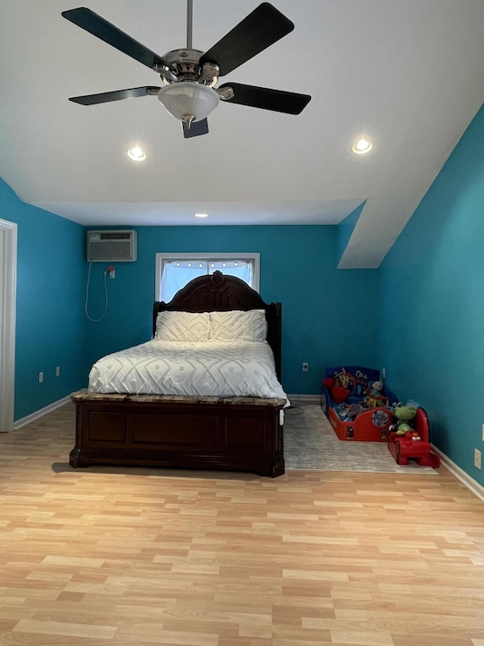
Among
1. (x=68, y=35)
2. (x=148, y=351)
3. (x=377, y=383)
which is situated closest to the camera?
(x=68, y=35)

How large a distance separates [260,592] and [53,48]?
3060mm

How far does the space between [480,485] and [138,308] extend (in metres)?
4.21

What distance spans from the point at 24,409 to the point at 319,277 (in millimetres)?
3603

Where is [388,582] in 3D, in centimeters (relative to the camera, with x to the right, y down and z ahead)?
(64, 113, 198)

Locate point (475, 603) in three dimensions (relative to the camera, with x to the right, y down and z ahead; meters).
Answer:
(0.95, 1.14, 1.85)

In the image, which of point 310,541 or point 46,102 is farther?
point 46,102

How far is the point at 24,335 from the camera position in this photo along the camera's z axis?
422cm

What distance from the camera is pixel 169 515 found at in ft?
8.33

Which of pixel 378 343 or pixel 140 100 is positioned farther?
pixel 378 343

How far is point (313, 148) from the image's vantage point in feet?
11.0

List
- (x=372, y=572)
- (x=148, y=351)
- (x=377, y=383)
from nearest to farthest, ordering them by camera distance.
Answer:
(x=372, y=572), (x=148, y=351), (x=377, y=383)

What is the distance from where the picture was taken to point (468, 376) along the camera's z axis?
9.91ft

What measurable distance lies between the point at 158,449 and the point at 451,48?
317 cm

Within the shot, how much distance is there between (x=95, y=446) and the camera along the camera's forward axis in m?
3.27

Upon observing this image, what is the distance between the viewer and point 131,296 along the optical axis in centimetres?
569

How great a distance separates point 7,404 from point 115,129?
2632 millimetres

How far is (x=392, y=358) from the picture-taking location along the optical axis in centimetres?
486

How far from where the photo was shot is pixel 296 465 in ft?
10.9

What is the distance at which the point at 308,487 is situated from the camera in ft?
9.68

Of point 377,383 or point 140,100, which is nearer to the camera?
point 140,100

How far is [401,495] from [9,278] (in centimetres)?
363

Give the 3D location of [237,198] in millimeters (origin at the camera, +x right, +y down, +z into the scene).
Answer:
(-39, -1128, 3954)
